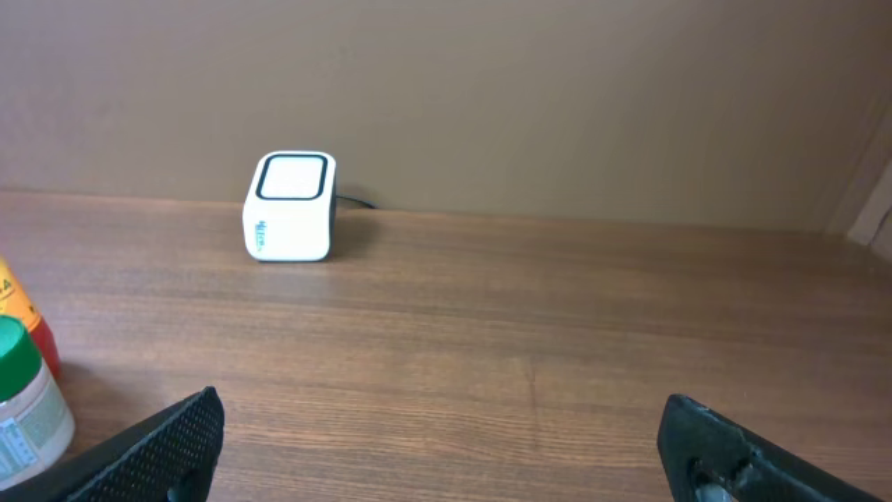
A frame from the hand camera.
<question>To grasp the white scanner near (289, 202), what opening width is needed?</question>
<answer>Somewhere near 93 millimeters.</answer>
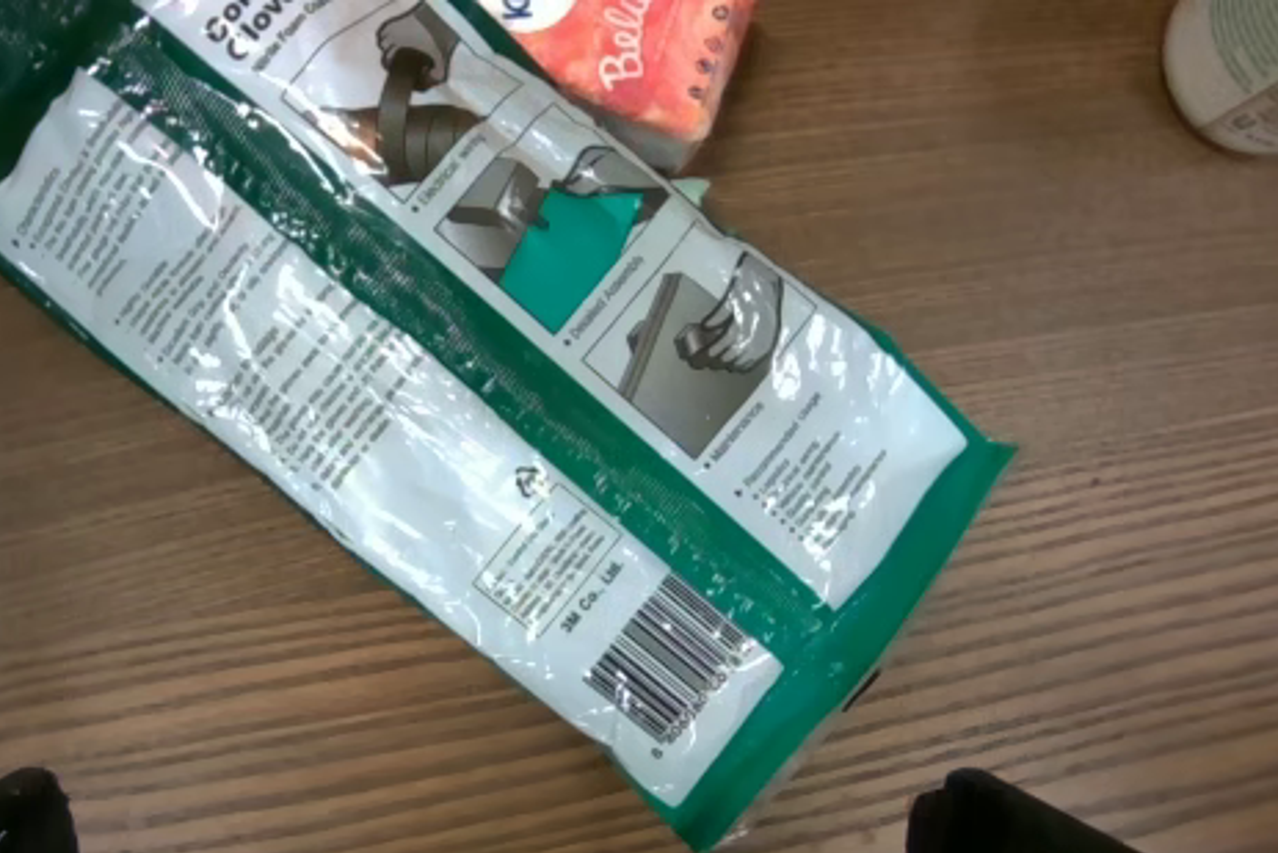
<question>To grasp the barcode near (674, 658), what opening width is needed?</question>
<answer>Somewhere near 35 millimeters.</answer>
